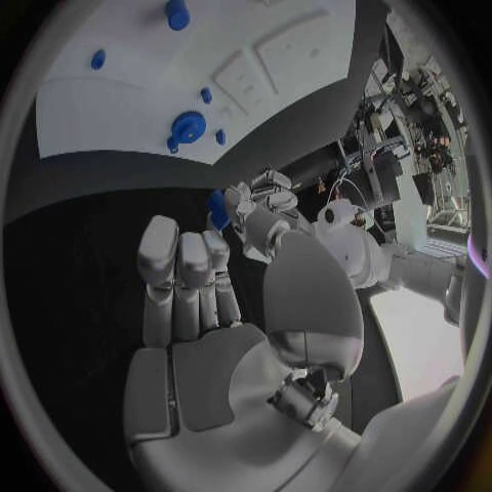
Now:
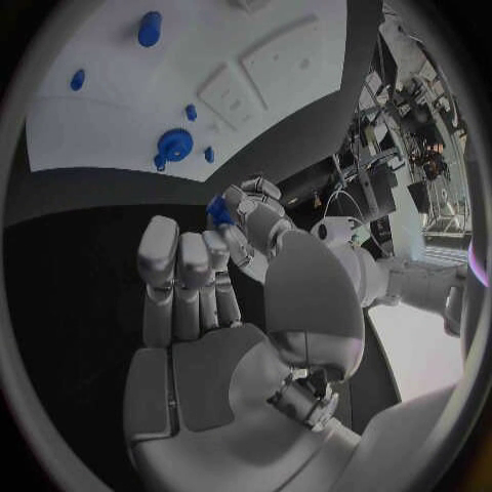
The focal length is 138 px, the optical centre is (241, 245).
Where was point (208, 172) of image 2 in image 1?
[219, 154]
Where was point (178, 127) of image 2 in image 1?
[193, 110]
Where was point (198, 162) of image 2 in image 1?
[209, 144]
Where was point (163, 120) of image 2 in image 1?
[179, 102]
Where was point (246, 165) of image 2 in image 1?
[254, 148]
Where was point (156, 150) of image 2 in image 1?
[169, 132]
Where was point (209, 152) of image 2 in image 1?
[221, 134]
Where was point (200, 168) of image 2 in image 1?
[211, 150]
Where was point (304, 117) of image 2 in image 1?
[312, 102]
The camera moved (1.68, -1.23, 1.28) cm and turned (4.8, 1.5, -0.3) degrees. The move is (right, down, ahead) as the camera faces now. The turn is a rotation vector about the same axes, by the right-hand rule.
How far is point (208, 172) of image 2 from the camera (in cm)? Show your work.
Same point in image 1: (219, 154)
Lens distortion: too large to triangulate
Depth ≈ 34.3 cm
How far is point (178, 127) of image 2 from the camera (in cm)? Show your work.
Same point in image 1: (193, 110)
Lens distortion: too large to triangulate
Depth ≈ 17.4 cm
